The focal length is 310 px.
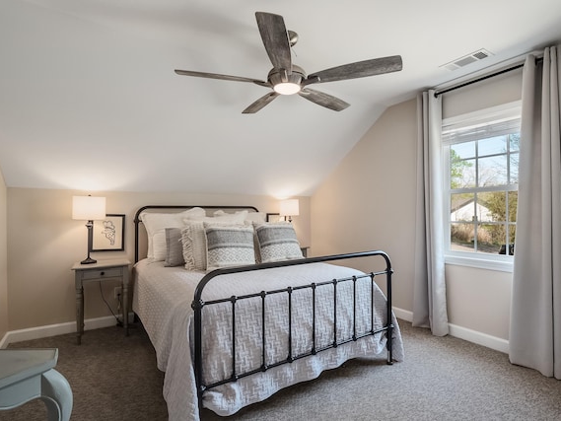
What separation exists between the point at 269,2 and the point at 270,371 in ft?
7.09

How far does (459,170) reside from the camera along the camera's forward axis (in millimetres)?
3077

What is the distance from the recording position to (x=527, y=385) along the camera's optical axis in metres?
2.11

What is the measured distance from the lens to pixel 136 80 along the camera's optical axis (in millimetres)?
2440

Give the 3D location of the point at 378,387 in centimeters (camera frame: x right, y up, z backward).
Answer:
(65, -118, -207)

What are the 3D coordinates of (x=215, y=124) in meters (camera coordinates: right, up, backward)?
(-0.64, 0.84, -3.06)

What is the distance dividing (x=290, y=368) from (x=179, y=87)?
2.29 metres

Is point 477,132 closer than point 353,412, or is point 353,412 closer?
point 353,412

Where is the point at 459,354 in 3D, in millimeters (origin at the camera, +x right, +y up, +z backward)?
(1485, -1191, -2583)

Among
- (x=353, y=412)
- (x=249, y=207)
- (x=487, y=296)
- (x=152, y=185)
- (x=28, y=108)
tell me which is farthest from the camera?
(x=249, y=207)

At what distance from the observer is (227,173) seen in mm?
3683

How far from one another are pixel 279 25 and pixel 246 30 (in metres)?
0.65

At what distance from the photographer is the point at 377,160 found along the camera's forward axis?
3.68 meters

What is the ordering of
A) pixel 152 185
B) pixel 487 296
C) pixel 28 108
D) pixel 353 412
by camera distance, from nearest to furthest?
pixel 353 412, pixel 28 108, pixel 487 296, pixel 152 185

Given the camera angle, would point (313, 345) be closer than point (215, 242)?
Yes

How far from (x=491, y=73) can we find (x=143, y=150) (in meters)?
3.20

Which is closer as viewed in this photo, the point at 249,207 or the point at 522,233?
the point at 522,233

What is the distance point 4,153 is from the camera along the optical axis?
260cm

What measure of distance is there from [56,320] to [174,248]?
1.36m

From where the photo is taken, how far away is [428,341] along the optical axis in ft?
9.31

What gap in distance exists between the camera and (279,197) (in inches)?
173

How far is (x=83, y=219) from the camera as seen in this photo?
2.86 metres

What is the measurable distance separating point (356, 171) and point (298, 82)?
212 cm
